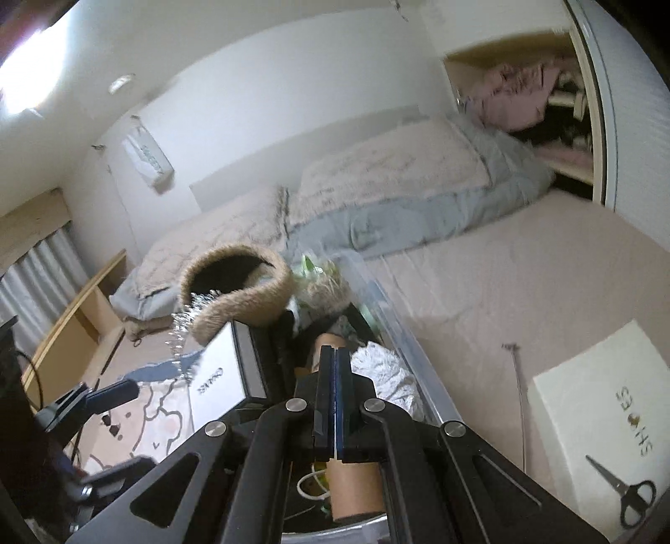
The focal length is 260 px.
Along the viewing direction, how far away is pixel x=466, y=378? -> Roughly 365 mm.
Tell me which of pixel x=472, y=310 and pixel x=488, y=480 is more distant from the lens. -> Pixel x=472, y=310.
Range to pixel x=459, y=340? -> Roughly 429 mm.
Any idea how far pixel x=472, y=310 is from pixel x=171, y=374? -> Roughly 799 mm.
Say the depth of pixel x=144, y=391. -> Roughly 576 mm.
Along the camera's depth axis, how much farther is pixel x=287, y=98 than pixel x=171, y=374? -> Roughly 282 mm.
